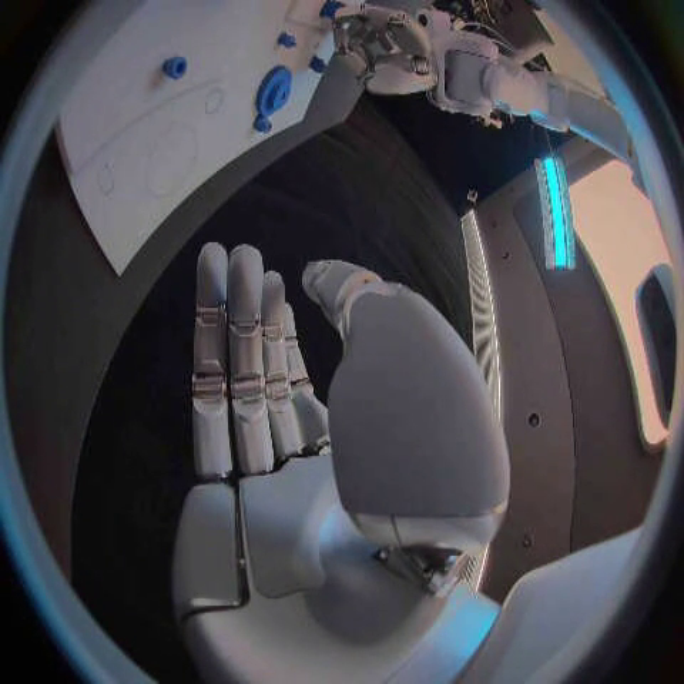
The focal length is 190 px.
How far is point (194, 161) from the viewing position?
0.14 meters

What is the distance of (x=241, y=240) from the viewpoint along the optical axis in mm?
322

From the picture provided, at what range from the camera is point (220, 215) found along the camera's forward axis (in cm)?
28.1

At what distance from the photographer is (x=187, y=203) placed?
0.19 metres

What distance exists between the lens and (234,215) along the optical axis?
0.30 metres

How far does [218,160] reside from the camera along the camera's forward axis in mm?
181

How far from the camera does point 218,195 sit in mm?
255

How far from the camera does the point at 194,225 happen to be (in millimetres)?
232

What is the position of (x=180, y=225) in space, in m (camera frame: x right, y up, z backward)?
(-0.222, 0.130, -0.198)

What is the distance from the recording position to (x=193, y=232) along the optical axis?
9.28 inches
